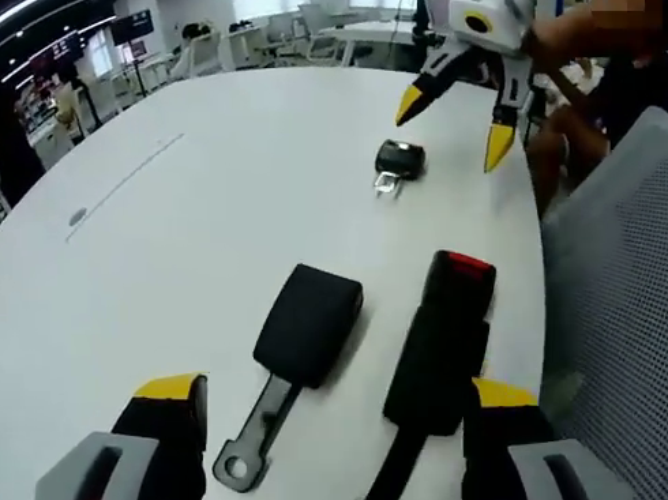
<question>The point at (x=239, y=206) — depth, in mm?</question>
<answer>Approx. 292 mm</answer>
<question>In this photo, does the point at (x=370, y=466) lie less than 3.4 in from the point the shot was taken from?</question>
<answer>Nope</answer>
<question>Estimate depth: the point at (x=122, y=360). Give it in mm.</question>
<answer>Approx. 182 mm</answer>
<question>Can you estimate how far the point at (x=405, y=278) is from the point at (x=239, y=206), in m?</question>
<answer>Approx. 0.183 m</answer>
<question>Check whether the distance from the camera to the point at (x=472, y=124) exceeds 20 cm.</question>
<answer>Yep</answer>
